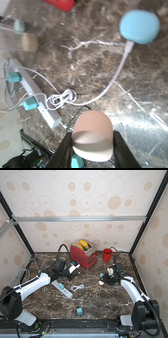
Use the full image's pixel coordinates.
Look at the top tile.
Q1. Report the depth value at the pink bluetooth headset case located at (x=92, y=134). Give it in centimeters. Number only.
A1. 7.7

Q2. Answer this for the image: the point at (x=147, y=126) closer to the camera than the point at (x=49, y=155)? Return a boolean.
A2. True

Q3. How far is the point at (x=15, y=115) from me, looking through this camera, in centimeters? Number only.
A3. 73.3

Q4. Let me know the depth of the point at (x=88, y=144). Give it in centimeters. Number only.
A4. 8.1

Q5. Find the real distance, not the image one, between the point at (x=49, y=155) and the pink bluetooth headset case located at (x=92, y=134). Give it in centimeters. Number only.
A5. 51.6

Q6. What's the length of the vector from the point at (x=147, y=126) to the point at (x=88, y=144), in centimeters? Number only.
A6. 15.2

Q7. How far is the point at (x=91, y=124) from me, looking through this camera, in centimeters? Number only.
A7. 8.2

